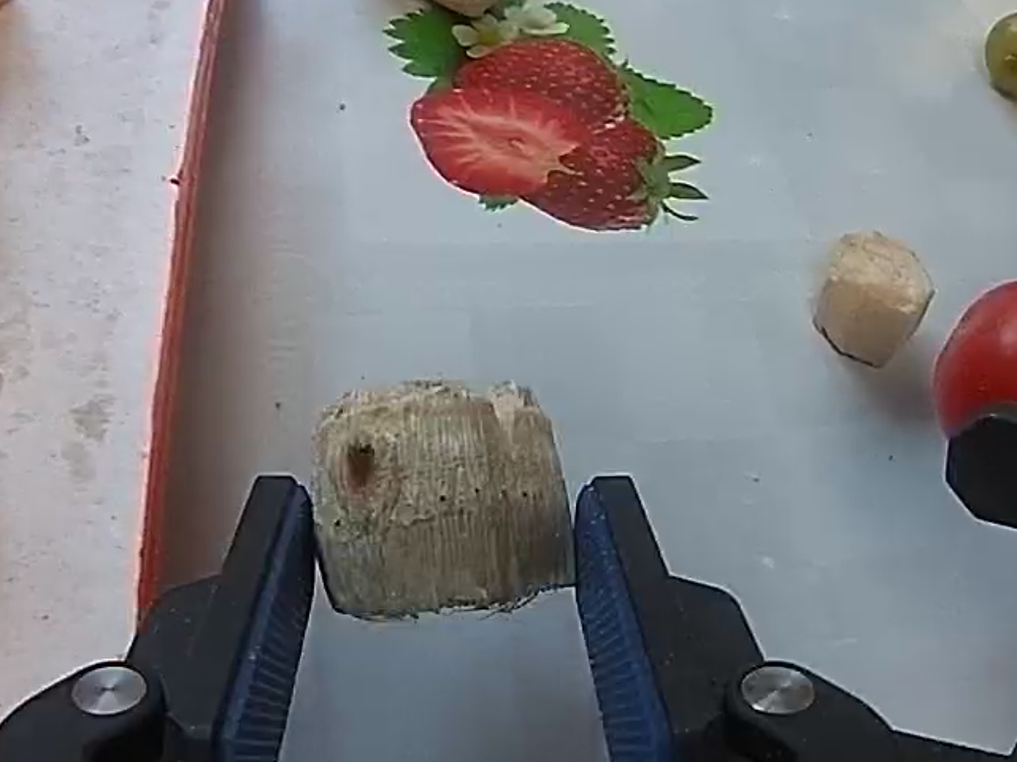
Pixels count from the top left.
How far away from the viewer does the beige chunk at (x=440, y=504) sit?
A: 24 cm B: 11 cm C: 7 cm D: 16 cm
B
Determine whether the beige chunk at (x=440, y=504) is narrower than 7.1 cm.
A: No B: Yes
B
